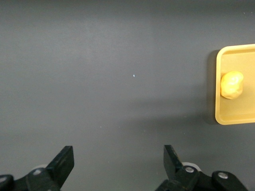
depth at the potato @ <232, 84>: 48.5 centimetres.
